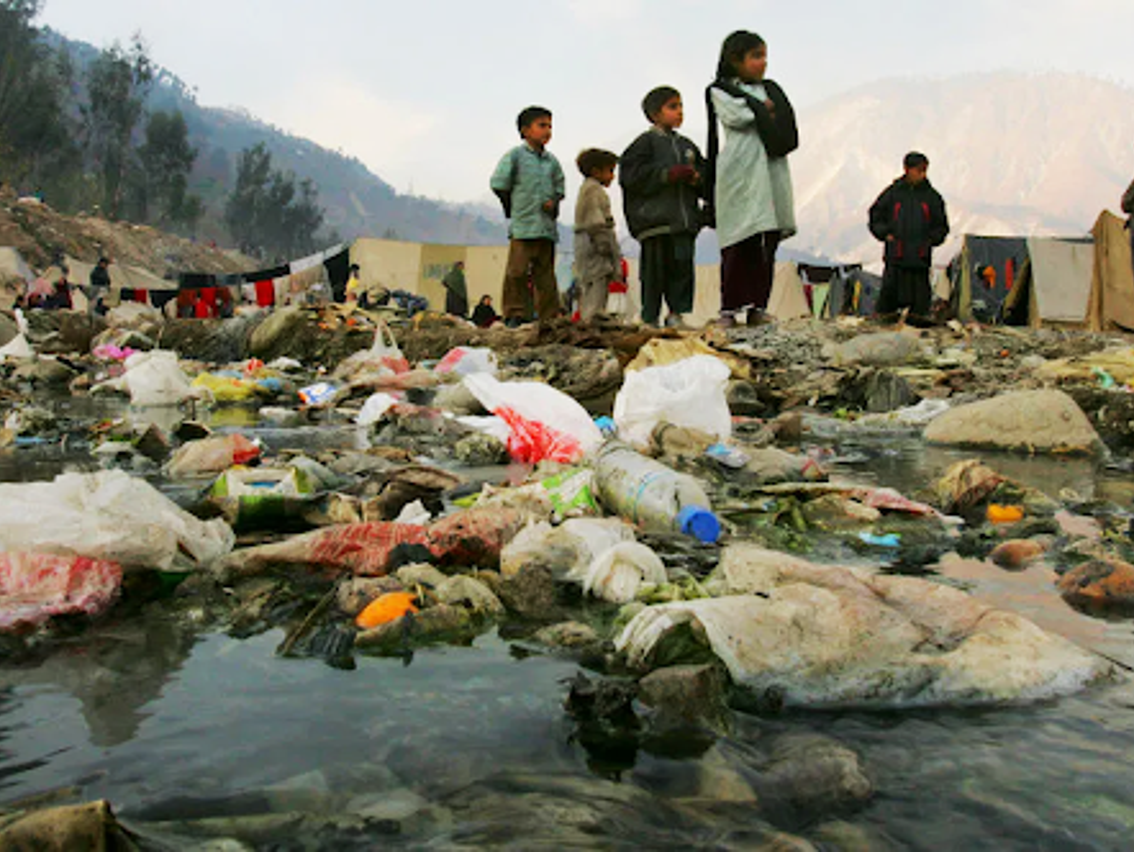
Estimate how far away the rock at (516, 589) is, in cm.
223.4
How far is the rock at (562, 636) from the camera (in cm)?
194.8
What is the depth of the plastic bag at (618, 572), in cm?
226.8
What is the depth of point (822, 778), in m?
1.323
